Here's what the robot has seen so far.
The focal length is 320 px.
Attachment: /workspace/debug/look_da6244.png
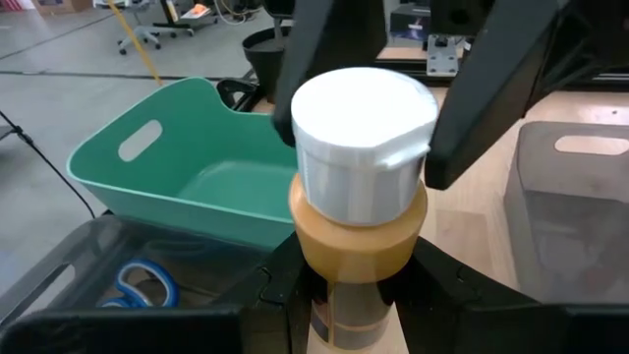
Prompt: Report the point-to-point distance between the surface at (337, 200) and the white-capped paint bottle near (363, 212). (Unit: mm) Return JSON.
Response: {"value_mm": 6}

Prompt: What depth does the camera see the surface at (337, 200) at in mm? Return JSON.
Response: {"value_mm": 66}

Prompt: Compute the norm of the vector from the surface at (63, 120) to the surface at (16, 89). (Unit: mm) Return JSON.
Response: {"value_mm": 1123}

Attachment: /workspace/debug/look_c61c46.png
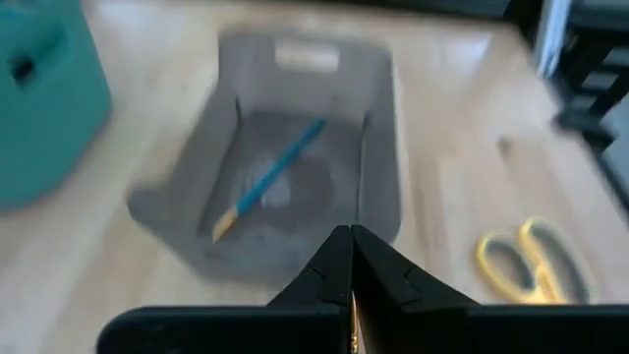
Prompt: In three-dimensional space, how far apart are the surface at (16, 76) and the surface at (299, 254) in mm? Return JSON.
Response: {"value_mm": 212}

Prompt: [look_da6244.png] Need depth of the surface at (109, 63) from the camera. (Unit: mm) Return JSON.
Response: {"value_mm": 3285}

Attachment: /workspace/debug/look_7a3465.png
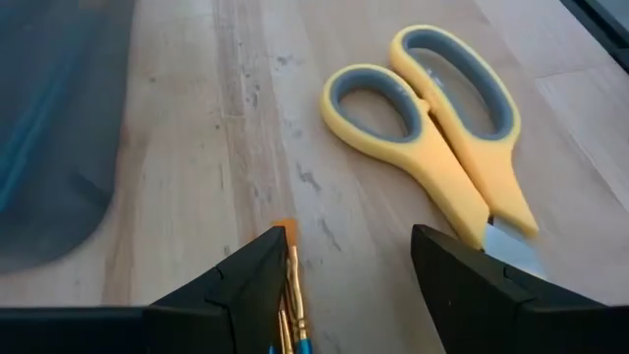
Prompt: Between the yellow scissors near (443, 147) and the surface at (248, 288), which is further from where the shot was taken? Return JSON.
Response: {"value": "yellow scissors near (443, 147)"}

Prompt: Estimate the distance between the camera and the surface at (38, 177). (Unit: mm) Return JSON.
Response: {"value_mm": 117}

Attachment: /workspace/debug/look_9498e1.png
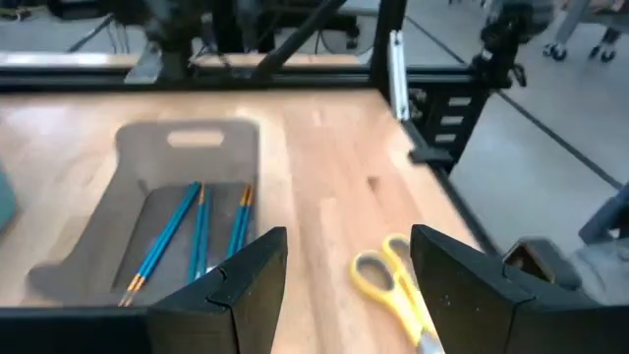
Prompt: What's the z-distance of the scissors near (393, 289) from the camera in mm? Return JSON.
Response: {"value_mm": 278}

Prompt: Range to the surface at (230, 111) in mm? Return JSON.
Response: {"value_mm": 510}

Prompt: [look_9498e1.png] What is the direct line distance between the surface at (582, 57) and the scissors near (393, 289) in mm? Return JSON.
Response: {"value_mm": 4397}

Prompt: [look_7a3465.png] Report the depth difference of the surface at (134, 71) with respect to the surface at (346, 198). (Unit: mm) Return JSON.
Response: {"value_mm": 27}

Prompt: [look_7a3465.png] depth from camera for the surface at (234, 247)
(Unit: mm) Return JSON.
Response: {"value_mm": 106}

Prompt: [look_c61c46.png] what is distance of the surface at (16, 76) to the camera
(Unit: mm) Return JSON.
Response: {"value_mm": 195}

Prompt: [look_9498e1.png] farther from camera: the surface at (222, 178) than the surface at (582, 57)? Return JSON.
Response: {"value": false}

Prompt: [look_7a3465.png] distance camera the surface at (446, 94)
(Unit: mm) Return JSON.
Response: {"value_mm": 119}

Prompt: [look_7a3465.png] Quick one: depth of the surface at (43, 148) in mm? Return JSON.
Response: {"value_mm": 122}

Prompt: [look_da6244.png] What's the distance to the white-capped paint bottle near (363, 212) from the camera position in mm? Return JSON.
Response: {"value_mm": 66}

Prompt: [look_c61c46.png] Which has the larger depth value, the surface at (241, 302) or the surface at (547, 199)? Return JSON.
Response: {"value": "surface at (547, 199)"}

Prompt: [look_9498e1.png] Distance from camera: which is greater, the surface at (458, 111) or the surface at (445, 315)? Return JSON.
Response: {"value": "surface at (458, 111)"}

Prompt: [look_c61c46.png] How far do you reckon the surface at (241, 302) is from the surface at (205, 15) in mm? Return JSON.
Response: {"value_mm": 387}

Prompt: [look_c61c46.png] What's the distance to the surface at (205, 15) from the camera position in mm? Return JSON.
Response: {"value_mm": 427}

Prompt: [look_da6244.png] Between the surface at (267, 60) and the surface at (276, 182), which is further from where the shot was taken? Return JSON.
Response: {"value": "surface at (267, 60)"}

